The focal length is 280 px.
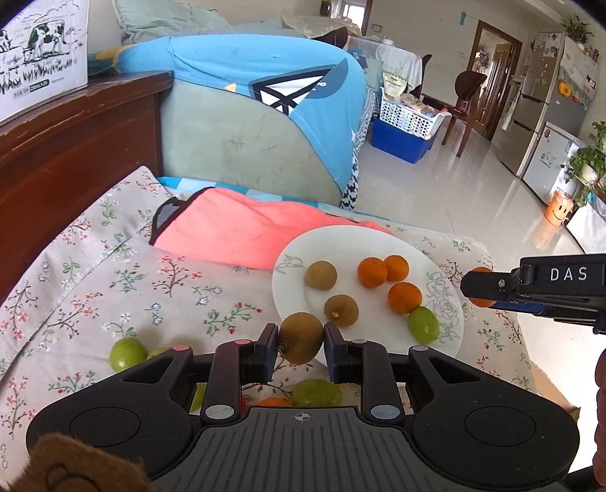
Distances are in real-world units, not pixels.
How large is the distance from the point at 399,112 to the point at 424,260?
152.9 cm

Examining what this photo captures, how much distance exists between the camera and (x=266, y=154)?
0.406 meters

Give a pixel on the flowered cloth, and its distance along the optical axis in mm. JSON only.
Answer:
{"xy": [95, 265], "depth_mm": 261}

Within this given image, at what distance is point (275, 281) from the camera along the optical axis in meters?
0.263

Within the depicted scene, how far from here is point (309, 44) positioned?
0.300 metres

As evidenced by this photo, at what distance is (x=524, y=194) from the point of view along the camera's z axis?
1939 millimetres

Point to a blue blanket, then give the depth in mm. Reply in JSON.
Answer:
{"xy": [265, 76], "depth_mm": 325}

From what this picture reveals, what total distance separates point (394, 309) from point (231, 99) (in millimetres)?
354

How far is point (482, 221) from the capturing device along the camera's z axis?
49.71 inches

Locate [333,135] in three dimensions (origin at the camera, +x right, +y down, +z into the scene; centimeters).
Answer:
(4.1, -17.6, 36.5)

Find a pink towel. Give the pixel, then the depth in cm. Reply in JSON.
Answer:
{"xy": [235, 231], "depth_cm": 30.1}

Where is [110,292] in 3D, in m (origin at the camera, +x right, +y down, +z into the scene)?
(-0.196, 0.031, 0.237)

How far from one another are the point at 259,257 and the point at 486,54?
5.453 metres

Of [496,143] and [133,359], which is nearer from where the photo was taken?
[133,359]

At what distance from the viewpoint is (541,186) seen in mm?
1900

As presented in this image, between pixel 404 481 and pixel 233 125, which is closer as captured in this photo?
pixel 404 481

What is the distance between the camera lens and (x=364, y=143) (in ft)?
5.673

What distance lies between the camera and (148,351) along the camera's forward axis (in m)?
0.202

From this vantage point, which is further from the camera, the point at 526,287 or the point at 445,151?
the point at 445,151

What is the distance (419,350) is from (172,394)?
84mm
